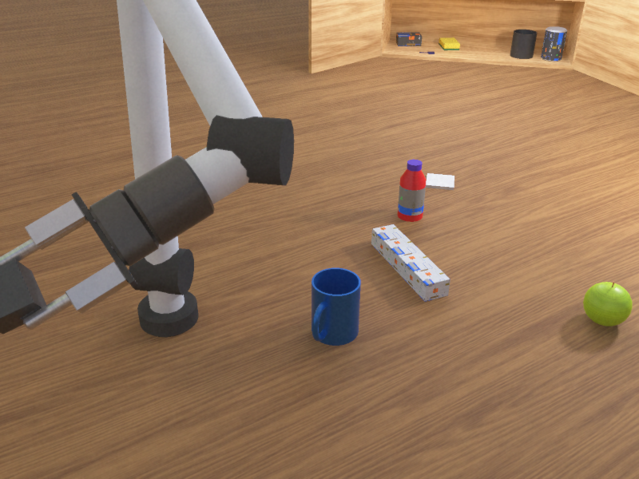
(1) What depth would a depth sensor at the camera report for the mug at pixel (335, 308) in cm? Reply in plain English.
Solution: The mug at pixel (335, 308) appears at a camera distance of 98 centimetres.
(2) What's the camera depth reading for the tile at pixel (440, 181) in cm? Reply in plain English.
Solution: The image puts the tile at pixel (440, 181) at a depth of 151 centimetres.
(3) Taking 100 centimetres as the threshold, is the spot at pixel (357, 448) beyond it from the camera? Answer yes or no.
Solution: no
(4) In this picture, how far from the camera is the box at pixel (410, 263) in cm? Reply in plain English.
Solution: Measured from the camera, the box at pixel (410, 263) is 116 centimetres away.
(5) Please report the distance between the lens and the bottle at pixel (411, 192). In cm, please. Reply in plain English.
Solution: The depth of the bottle at pixel (411, 192) is 132 centimetres.
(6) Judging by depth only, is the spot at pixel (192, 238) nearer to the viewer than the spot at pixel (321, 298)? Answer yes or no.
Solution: no
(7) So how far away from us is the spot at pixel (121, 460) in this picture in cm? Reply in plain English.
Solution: The spot at pixel (121, 460) lies at roughly 82 centimetres from the camera.
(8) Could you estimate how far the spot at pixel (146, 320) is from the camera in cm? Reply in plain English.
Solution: The camera sees the spot at pixel (146, 320) at a depth of 102 centimetres.
